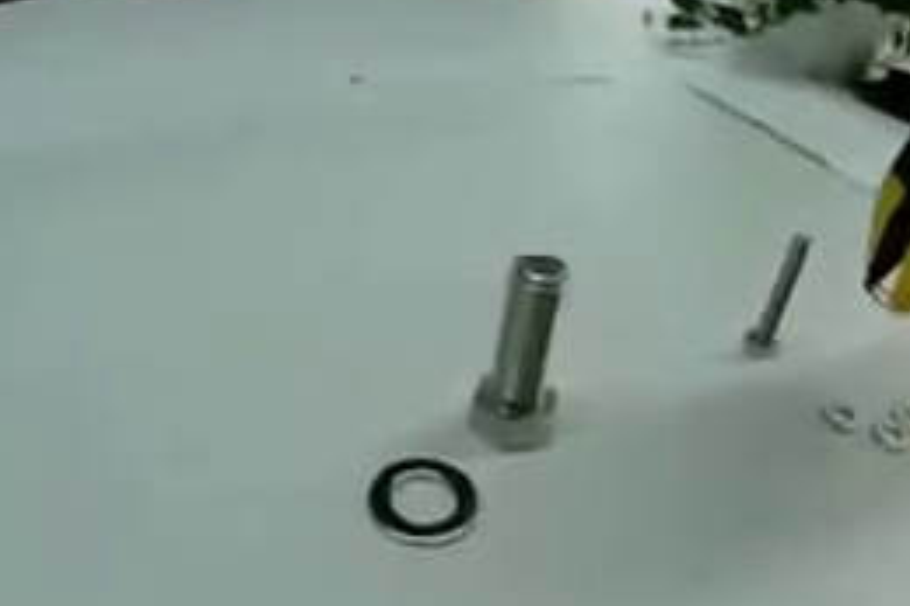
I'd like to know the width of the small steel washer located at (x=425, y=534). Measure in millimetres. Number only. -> 36
